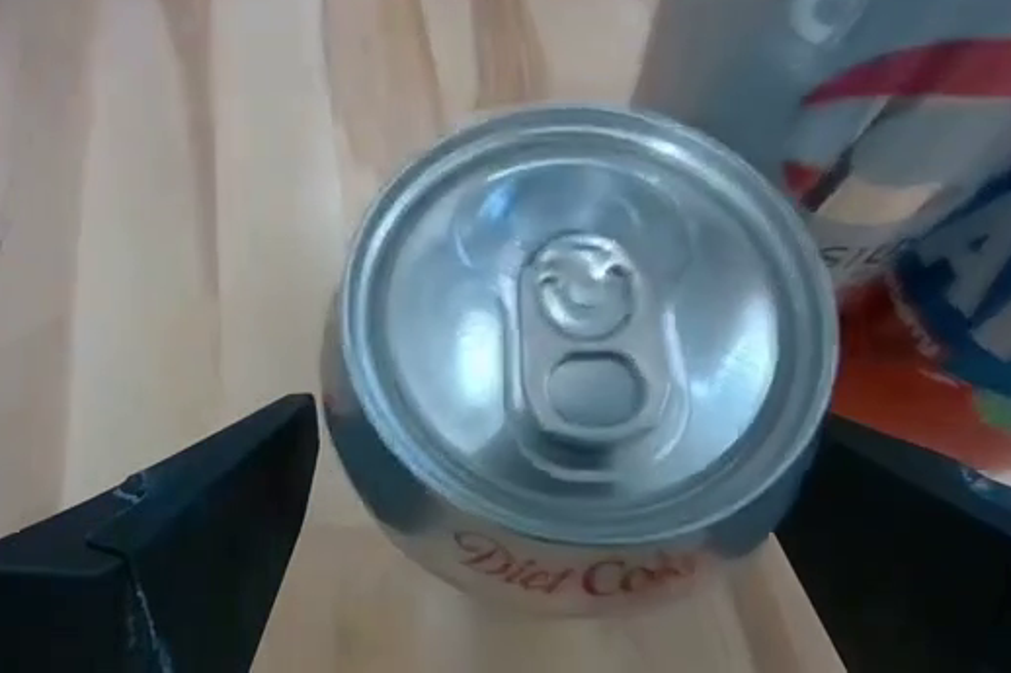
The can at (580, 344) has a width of 0.055 m.
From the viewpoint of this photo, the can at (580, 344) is 0.073 m away.
